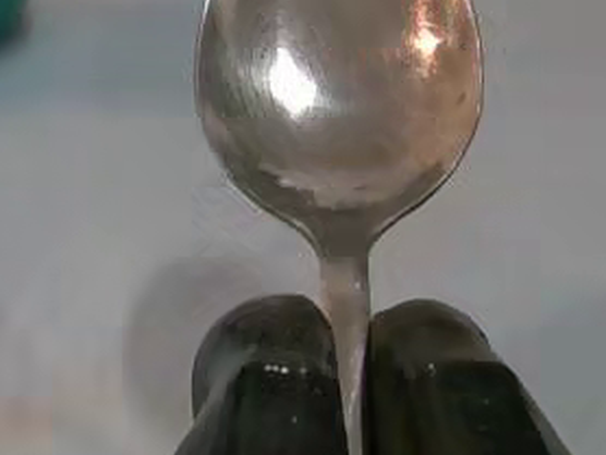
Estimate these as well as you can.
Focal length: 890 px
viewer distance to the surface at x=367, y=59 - 12.2 cm
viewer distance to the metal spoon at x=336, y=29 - 12.3 cm
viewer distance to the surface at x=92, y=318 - 15.3 cm
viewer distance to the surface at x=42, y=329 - 15.0 cm
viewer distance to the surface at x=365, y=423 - 8.3 cm
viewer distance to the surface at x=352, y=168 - 12.0 cm
